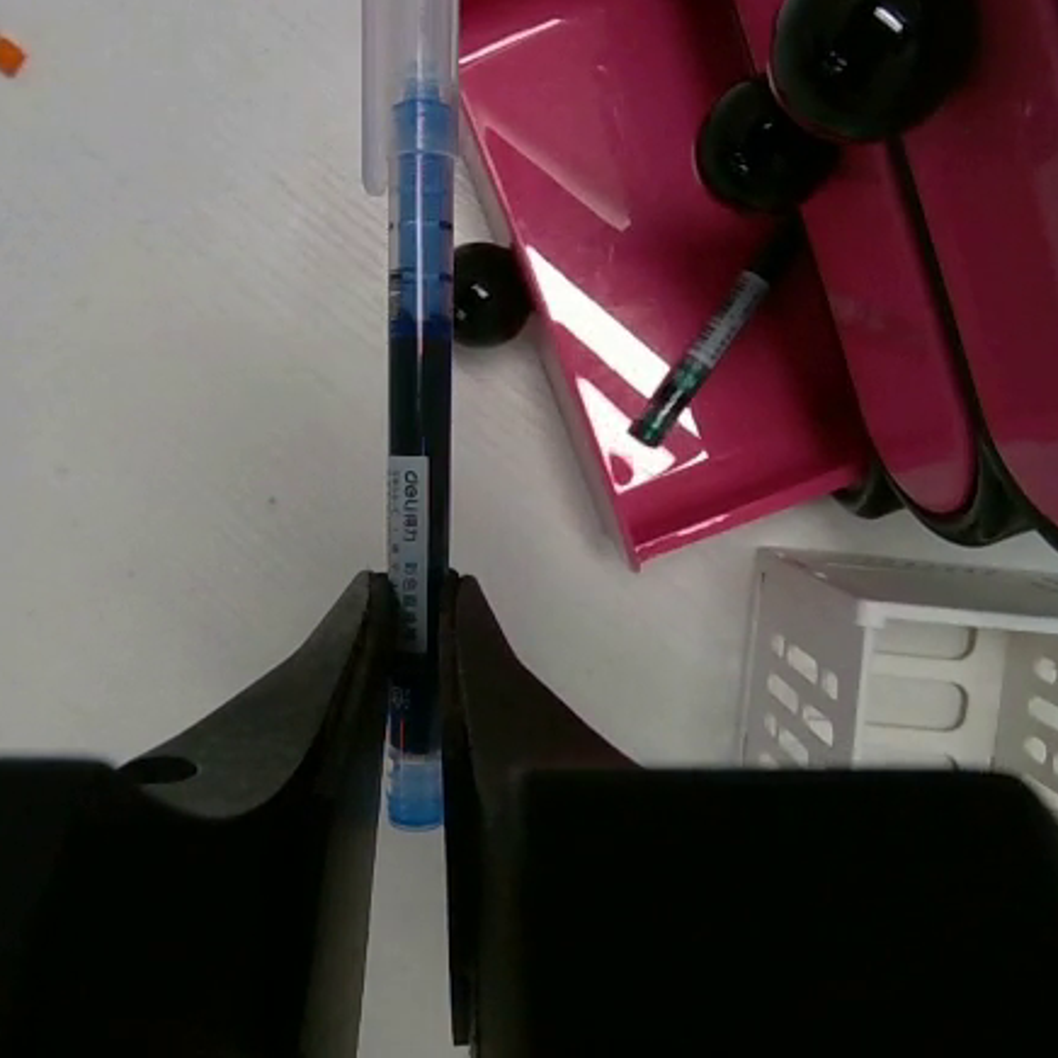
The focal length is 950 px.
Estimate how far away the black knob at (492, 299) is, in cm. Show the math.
Physical size ≈ 2.8 cm
Endpoints: (492, 243), (492, 345)
Size in pixels = 345 − 243 = 102 px
Distance = focal length × physical size / size in pixels = 950 × 2.8 / 102 = 26.1 cm
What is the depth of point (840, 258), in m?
0.22
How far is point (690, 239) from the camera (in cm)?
29.1
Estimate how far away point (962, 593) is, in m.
0.24
